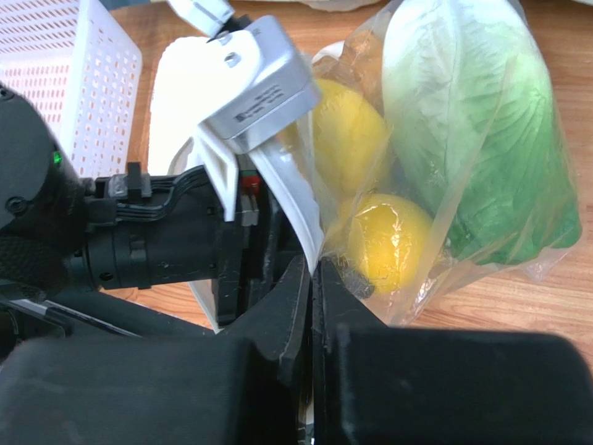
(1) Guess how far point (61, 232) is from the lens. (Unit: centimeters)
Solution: 14.8 centimeters
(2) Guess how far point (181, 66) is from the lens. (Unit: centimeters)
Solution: 13.6 centimeters
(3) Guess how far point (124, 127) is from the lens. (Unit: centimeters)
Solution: 43.9 centimeters
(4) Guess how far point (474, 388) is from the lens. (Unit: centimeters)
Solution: 3.1 centimeters
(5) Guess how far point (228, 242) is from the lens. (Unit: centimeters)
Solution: 17.7 centimeters
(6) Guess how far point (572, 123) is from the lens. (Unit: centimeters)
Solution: 27.9 centimeters
